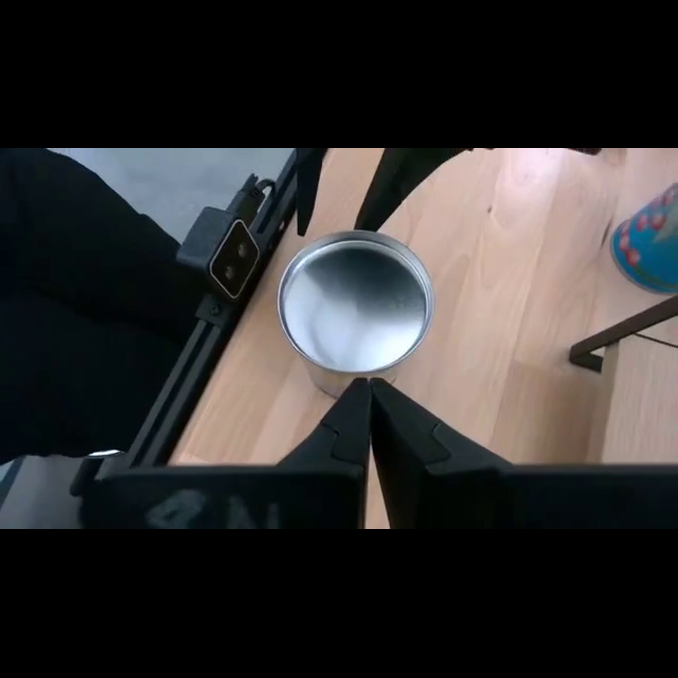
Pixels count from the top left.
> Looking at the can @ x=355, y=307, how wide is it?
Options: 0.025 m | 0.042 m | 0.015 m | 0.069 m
0.069 m
